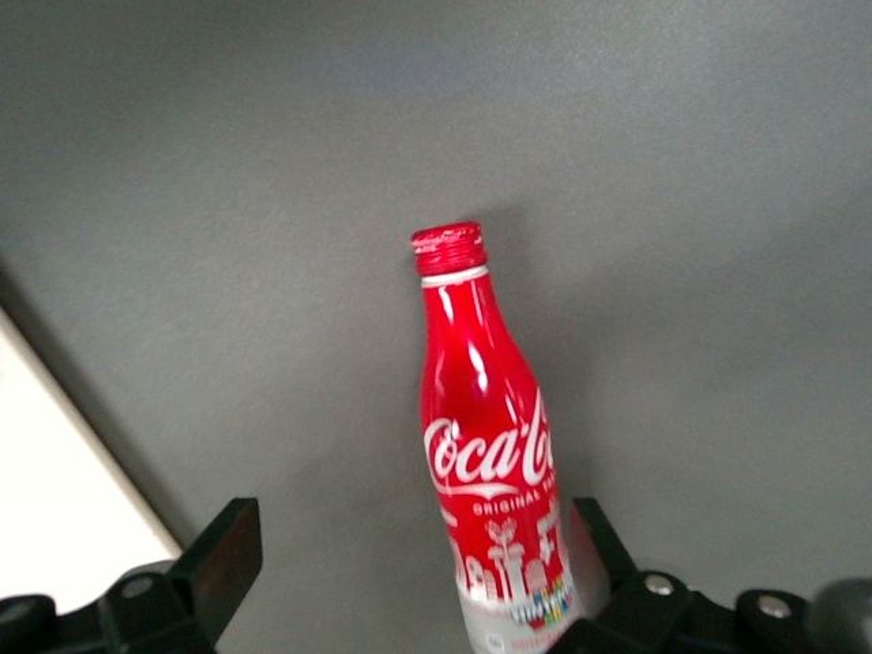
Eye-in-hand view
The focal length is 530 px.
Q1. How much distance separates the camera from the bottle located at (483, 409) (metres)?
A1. 0.19 metres.

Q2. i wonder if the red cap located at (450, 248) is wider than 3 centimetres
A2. No.

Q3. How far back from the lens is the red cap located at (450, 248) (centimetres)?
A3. 19 centimetres.

